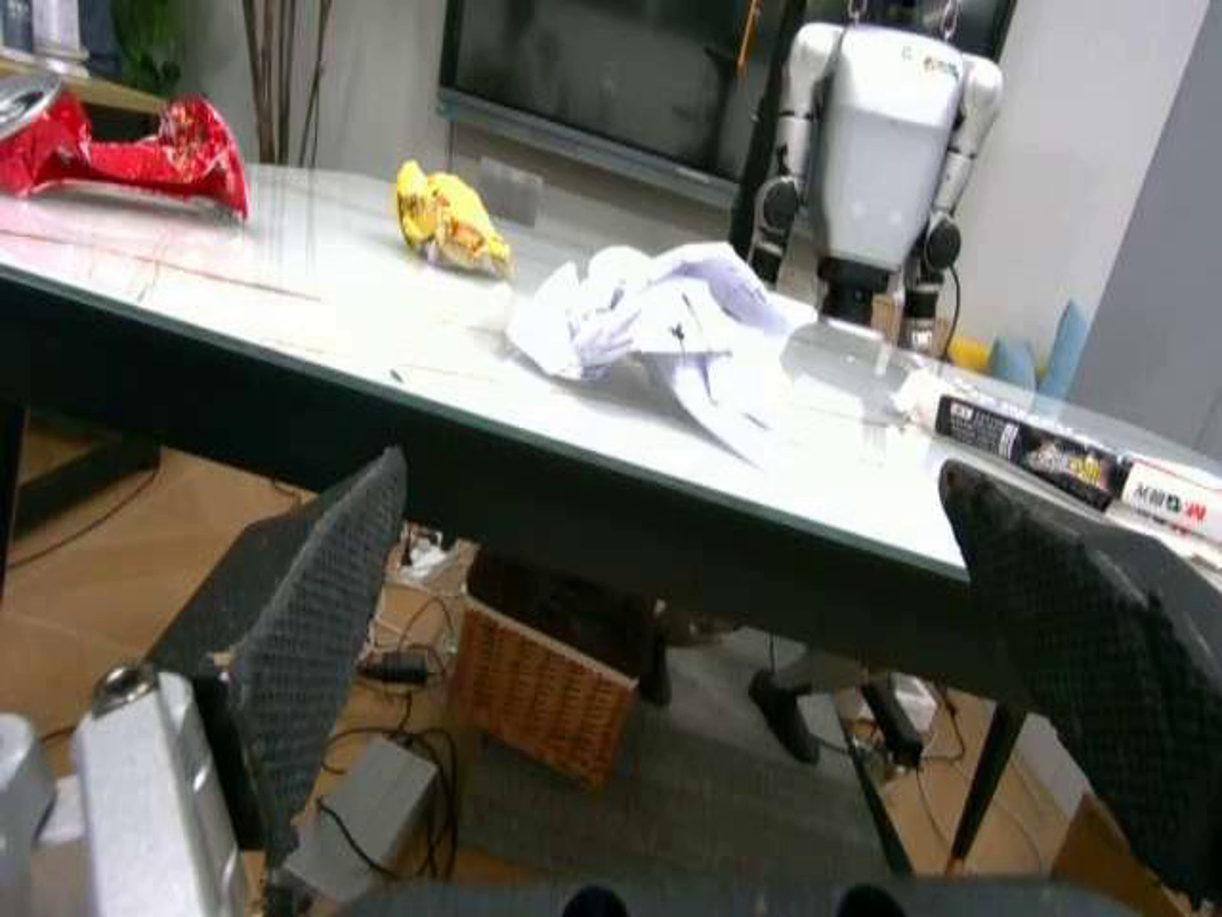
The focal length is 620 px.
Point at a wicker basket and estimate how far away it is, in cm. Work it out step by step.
Location: (524, 686)
Opposite edges: (458, 655), (618, 736)
Apparent size = √((618 − 458)² + (736 − 655)²) = 179 px
Real size ≈ 29.4 cm
Depth = focal length × real size ÷ apparent size = 620 × 29.4 ÷ 179 = 101.8 cm
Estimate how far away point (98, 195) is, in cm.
36.1
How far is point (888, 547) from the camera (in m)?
0.24
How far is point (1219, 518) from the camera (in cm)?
32.7
